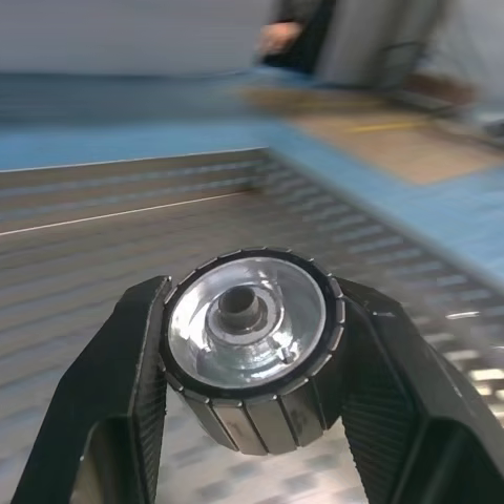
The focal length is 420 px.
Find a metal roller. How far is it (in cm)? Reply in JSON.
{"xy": [251, 351], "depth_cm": 7.8}
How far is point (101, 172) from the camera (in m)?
0.274
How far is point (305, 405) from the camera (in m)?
0.075
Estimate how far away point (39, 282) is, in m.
0.225
